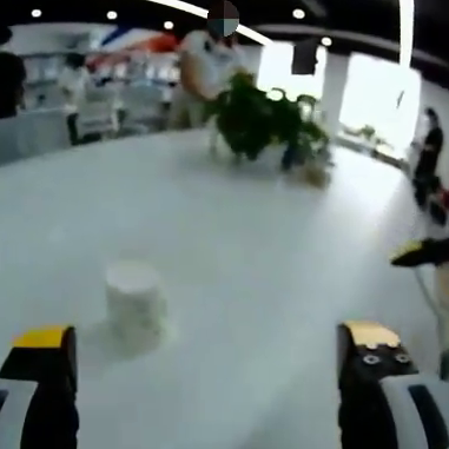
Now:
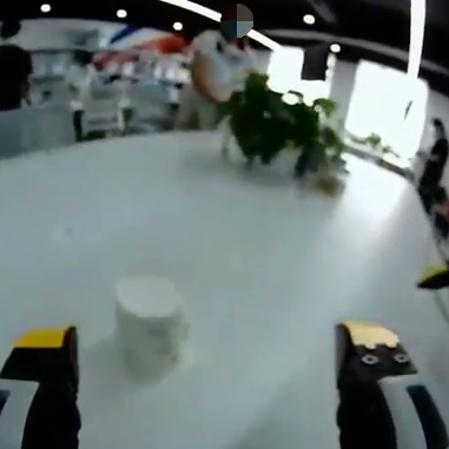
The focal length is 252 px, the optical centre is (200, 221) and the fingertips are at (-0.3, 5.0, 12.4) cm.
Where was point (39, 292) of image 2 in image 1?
[38, 288]
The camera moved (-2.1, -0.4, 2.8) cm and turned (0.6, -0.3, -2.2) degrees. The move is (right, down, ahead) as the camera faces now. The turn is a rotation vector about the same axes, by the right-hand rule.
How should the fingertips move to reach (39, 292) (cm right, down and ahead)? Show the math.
Match in image 1: (38, 288)
Lens distortion: too large to triangulate
Depth by eye ≈ 23.7 cm
Right of the camera ≈ -18.5 cm
Down from the camera ≈ 8.2 cm
From the fingertips = (right, down, depth) - fingertips = (-18.5, 8.2, 23.7) - (-0.3, 5.0, 12.4) = (-18.2, 3.2, 11.3) cm
Would the fingertips close on that exact spot? no
